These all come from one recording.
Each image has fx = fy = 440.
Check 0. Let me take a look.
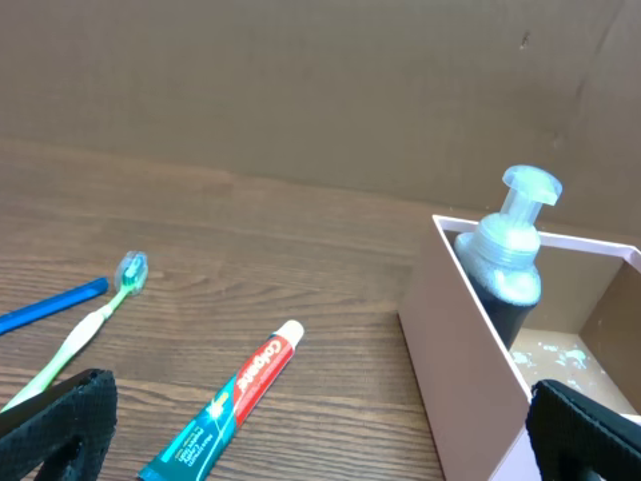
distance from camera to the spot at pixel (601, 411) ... 7 centimeters
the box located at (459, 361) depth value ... 26 centimeters
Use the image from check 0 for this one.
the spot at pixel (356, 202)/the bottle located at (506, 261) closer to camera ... the bottle located at (506, 261)
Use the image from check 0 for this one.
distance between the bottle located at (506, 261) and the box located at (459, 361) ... 7 centimeters
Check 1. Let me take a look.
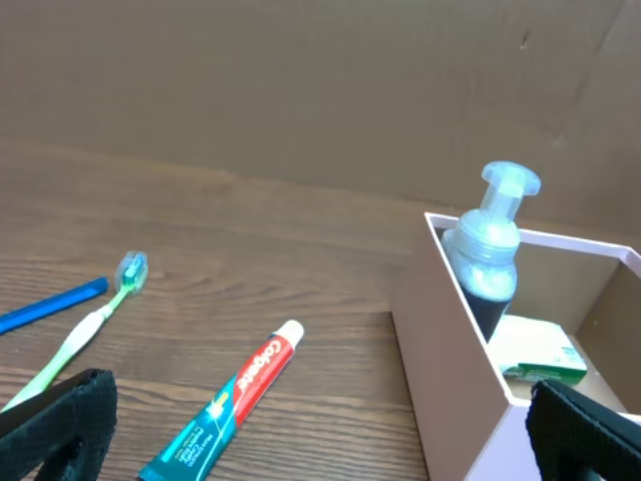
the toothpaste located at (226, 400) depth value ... 27 centimeters
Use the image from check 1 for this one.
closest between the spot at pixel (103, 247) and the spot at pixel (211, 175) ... the spot at pixel (103, 247)
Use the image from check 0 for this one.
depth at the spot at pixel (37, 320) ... 31 centimeters
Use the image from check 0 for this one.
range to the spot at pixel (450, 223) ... 34 centimeters
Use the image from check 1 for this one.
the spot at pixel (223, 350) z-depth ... 32 centimeters
